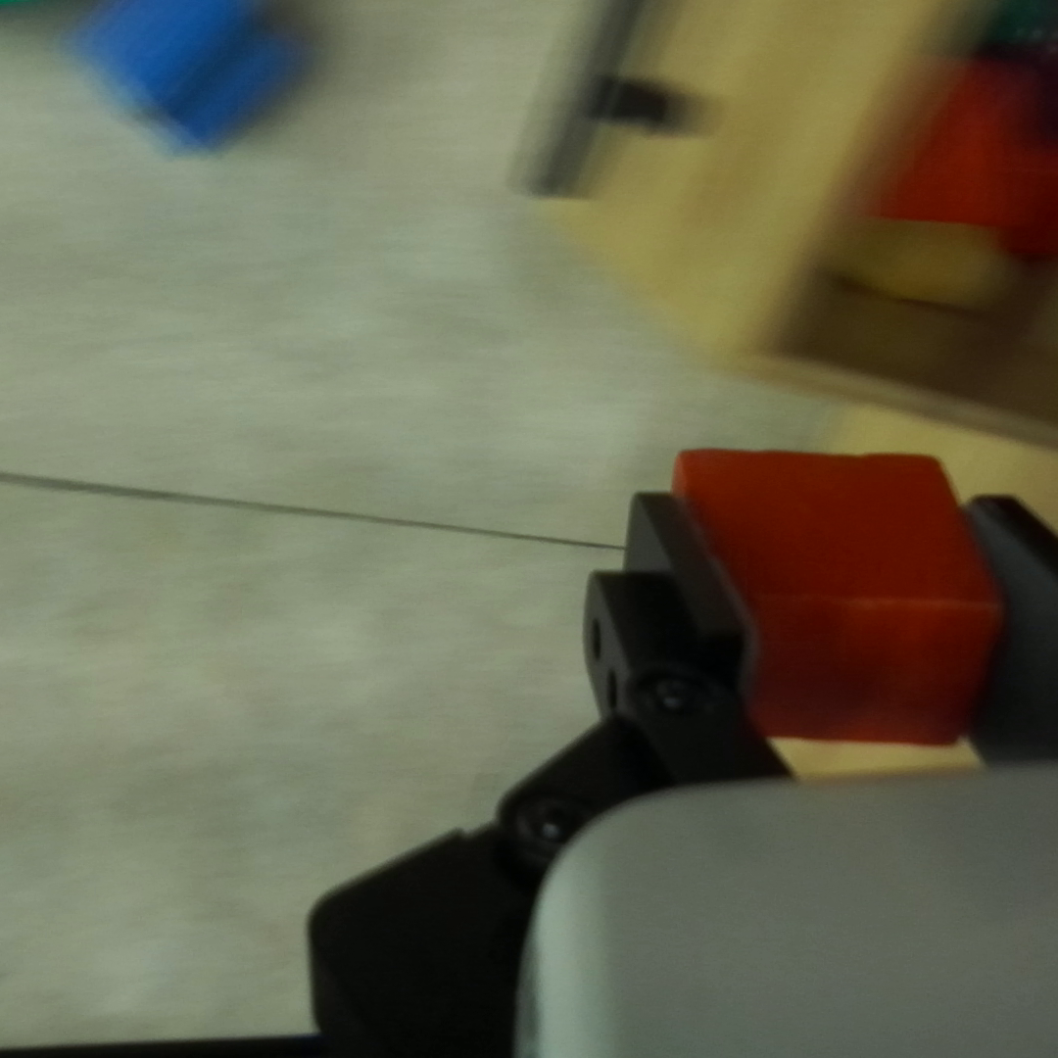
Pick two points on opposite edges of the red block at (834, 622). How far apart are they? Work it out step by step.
True span ≈ 4.0 cm
Endpoints: (831, 740), (839, 455)
Apparent span = √((839 - 831)² + (740 - 455)²) = 285 px
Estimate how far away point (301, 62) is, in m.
0.302
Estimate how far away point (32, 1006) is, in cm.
49.0
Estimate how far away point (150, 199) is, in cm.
31.4
